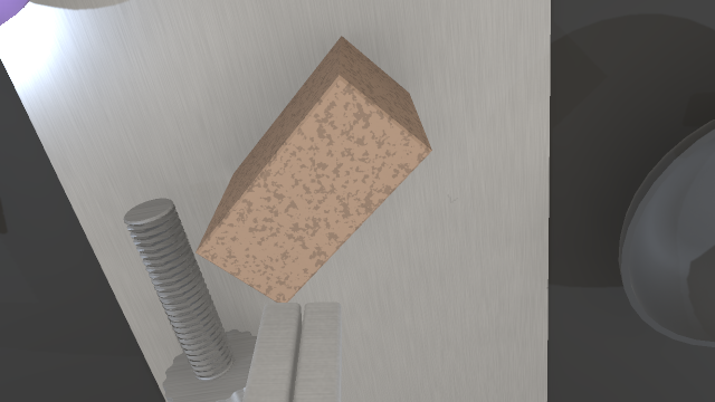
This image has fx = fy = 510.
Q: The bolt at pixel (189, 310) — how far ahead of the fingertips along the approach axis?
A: 86 millimetres ahead.
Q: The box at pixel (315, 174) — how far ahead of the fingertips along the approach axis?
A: 54 millimetres ahead.
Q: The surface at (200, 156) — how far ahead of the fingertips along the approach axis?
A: 118 millimetres ahead.
